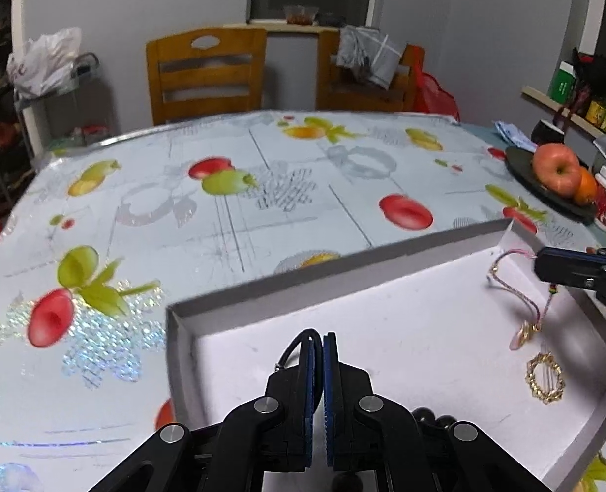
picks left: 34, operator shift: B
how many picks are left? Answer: There are 34 picks left.
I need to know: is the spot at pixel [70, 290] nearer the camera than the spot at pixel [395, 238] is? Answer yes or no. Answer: yes
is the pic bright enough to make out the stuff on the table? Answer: Yes, the table and the things on it are lit well enough to make out.
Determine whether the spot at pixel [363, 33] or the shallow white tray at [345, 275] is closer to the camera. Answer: the shallow white tray at [345, 275]
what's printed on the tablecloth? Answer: It has red and yellow-green fruit with leaves printed on a white background.
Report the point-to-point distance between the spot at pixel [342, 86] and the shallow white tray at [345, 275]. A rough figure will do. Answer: 107 cm
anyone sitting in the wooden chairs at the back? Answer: No, nobody is sitting in them.
